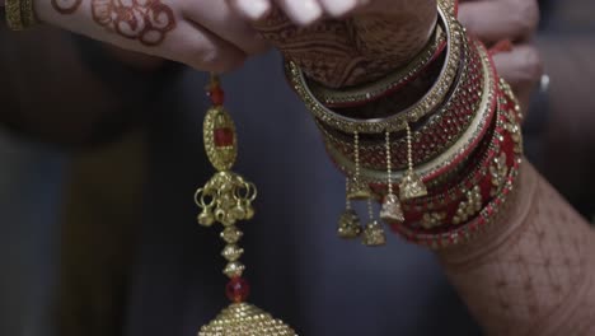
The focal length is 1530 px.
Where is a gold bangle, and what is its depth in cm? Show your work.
Pixel: (449, 153)
Edges: (366, 181), (496, 102)
Apparent size = √((496 - 366)² + (181 - 102)²) = 152 px
Actual size ≈ 5.8 cm
Depth = focal length × actual size / apparent size = 1530 × 5.8 / 152 = 58.4 cm
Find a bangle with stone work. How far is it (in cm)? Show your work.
Pixel: (426, 129)
Edges: (346, 155), (482, 89)
Apparent size = √((482 - 346)² + (155 - 89)²) = 151 px
Actual size ≈ 5.8 cm
Depth = focal length × actual size / apparent size = 1530 × 5.8 / 151 = 58.8 cm
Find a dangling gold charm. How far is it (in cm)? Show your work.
Pixel: (411, 176)
Edges: (407, 124), (412, 197)
Apparent size = √((412 - 407)² + (197 - 124)²) = 73 px
Actual size ≈ 2.8 cm
Depth = focal length × actual size / apparent size = 1530 × 2.8 / 73 = 58.7 cm
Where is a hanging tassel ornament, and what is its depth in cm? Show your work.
Pixel: (390, 199)
Edges: (387, 131), (392, 223)
Apparent size = √((392 - 387)² + (223 - 131)²) = 92 px
Actual size ≈ 3.4 cm
Depth = focal length × actual size / apparent size = 1530 × 3.4 / 92 = 56.5 cm
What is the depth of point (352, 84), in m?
0.576
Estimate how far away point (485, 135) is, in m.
0.601
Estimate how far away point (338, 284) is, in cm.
77.0
